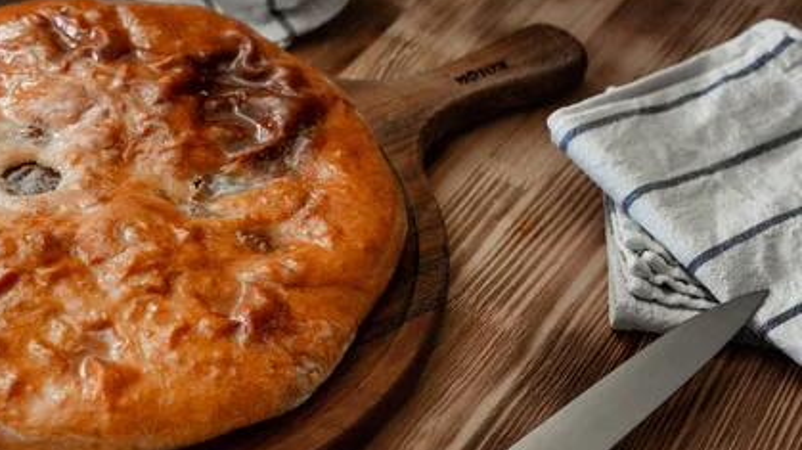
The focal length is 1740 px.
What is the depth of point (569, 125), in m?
0.86
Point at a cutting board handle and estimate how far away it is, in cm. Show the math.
Position in the image: (471, 89)
Endpoints: (368, 123), (584, 50)
Apparent size = sqrt((584 - 368)^2 + (123 - 50)^2) = 228 px
True size: about 12.2 cm
Depth = focal length * true size / apparent size = 1740 * 12.2 / 228 = 93.1 cm
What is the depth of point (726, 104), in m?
0.89
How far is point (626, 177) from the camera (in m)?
0.84
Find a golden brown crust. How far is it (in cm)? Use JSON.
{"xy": [90, 263], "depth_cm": 74.8}
